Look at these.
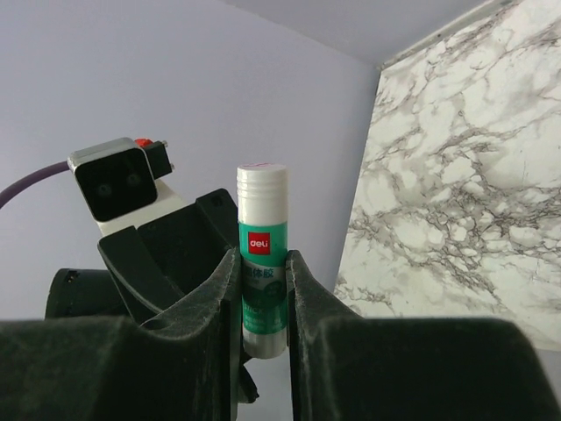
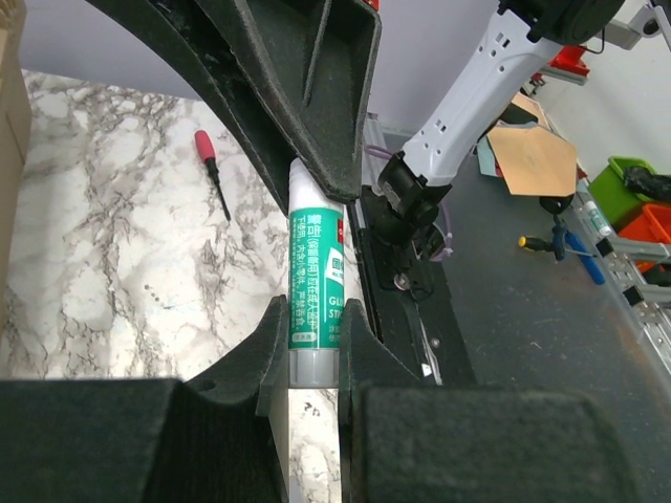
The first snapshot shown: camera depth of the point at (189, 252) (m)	0.209
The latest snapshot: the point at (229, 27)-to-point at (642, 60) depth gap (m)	2.041
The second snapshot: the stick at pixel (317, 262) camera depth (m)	0.135
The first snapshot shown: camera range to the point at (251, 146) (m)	0.728
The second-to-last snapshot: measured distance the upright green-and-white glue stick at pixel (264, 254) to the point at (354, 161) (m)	0.722
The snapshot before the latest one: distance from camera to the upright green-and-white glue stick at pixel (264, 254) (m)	0.132
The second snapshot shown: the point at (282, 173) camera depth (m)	0.154
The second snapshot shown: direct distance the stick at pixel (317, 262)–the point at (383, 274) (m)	0.464
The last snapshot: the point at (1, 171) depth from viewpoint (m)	0.419
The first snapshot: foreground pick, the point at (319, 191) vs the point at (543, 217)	point at (543, 217)
